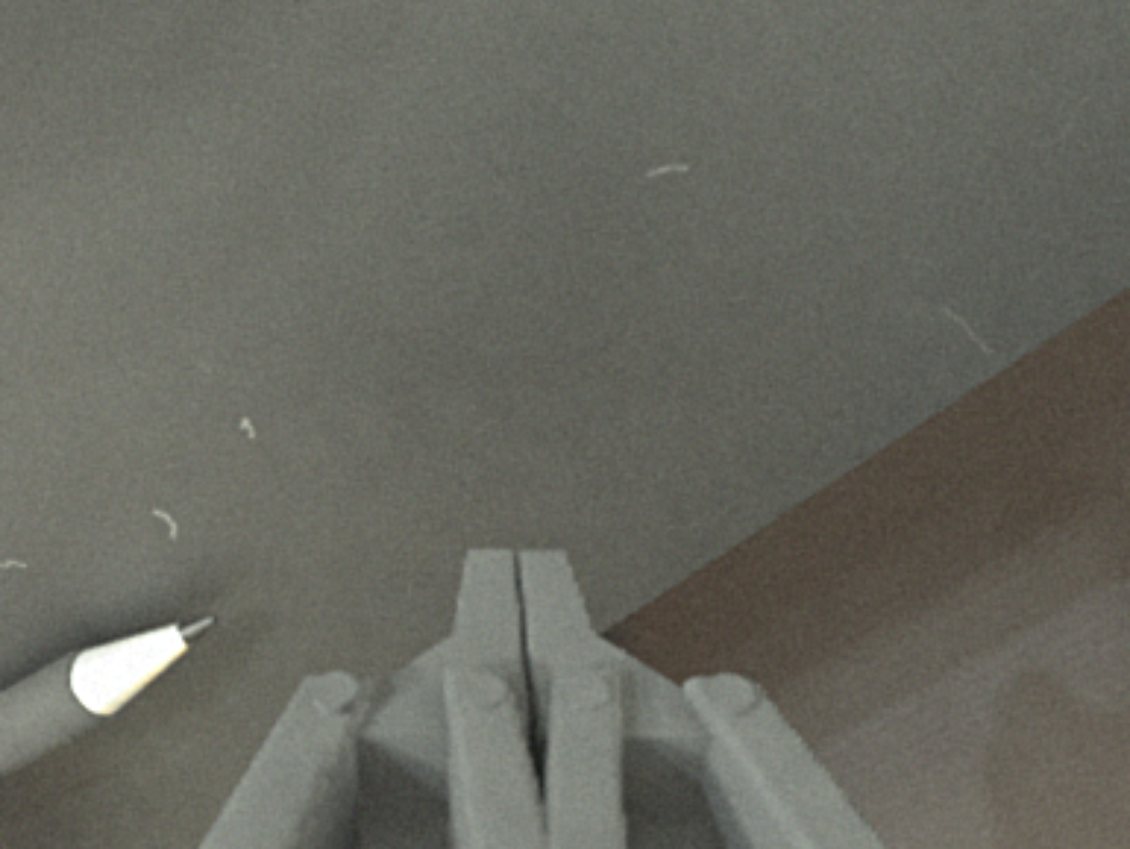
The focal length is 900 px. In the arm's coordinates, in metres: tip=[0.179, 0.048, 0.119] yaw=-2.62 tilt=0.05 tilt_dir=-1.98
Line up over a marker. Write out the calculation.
Marker: at (16, 727)
Where the gripper would land: (484, 412)
Gap right in the picture ≈ -0.091 m
Gap up in the picture ≈ -0.063 m
Picture right, in the arm's axes = (cos(yaw), sin(yaw)) = (cos(-2.62), sin(-2.62)) = (-0.867, -0.498)
Picture up, in the arm's axes = (-sin(yaw), cos(yaw)) = (0.498, -0.867)
Move = gap right × picture right + gap up × picture up = -0.091 × (-0.867, -0.498) + (-0.063) × (0.498, -0.867) = (0.048, 0.100) m
New position = tip + move = (0.179, 0.048) + (0.048, 0.100) = (0.227, 0.148) m
Distance to move = √(0.048² + 0.100²) = 0.111 m
Lined up to begin with (within 0.02 m)? 0.111 ≥ 0.02, so no
